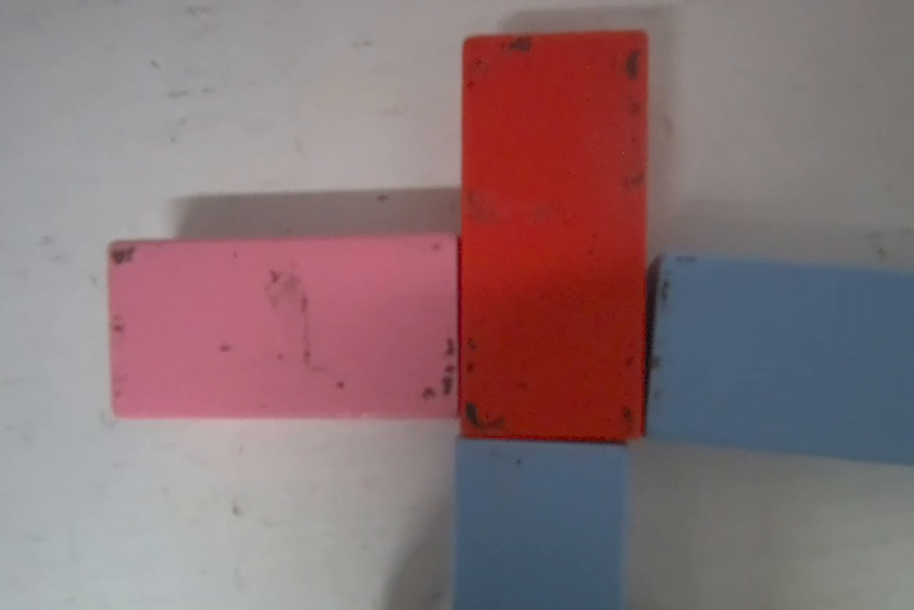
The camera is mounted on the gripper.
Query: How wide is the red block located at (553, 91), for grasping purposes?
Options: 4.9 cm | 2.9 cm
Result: 2.9 cm
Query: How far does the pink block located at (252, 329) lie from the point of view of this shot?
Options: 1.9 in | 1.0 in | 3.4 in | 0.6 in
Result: 3.4 in
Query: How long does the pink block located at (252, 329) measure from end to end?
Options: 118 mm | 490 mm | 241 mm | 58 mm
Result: 58 mm
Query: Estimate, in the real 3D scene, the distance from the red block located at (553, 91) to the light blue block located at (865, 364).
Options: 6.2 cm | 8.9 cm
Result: 6.2 cm
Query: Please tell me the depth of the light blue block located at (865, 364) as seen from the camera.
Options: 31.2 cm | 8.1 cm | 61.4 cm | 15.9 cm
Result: 8.1 cm
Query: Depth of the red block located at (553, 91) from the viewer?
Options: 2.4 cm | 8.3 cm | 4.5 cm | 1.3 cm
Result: 8.3 cm
